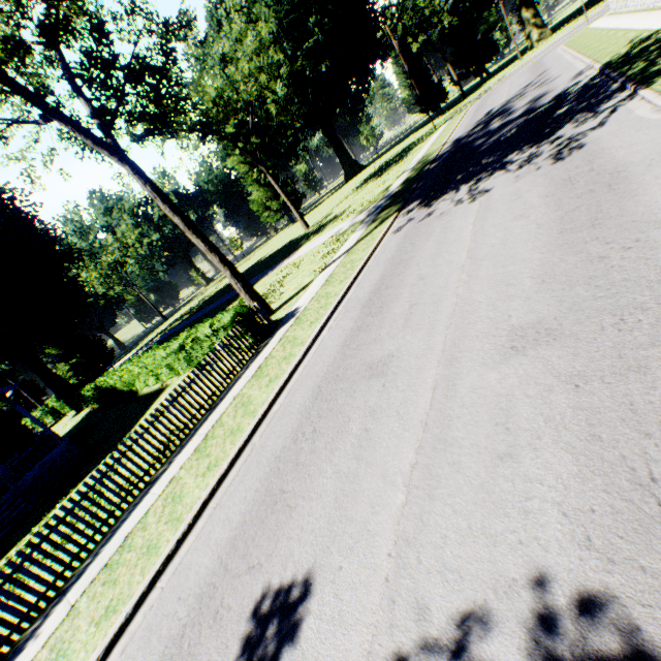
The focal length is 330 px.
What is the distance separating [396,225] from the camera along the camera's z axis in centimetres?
1509

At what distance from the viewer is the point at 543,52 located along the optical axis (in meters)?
36.6

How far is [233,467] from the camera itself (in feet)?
23.0

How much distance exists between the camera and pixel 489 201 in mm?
10227

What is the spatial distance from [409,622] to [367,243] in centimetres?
1399

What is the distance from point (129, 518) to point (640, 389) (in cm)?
984

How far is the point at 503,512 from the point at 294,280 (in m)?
17.2

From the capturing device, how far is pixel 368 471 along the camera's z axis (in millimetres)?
4691

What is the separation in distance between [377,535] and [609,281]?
473cm

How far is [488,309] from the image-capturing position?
19.6ft

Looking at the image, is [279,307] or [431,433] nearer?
[431,433]

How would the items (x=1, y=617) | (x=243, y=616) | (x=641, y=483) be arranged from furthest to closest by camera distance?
(x=1, y=617) > (x=243, y=616) > (x=641, y=483)

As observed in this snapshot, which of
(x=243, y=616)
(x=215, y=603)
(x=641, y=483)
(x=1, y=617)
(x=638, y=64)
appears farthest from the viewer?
(x=638, y=64)

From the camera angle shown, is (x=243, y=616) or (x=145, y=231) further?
(x=145, y=231)

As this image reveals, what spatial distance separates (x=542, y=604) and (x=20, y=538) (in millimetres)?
16980

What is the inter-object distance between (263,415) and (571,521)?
631 centimetres

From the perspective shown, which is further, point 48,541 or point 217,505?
point 48,541

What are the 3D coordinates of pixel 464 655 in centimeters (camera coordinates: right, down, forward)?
(106, 257, 262)

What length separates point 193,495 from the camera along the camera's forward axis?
687cm

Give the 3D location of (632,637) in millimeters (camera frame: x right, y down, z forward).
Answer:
(2007, 2041, 2195)

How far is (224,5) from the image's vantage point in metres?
47.4

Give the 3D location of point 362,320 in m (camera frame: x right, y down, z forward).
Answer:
(0.86, -0.27, 8.98)

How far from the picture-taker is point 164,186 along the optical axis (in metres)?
69.2
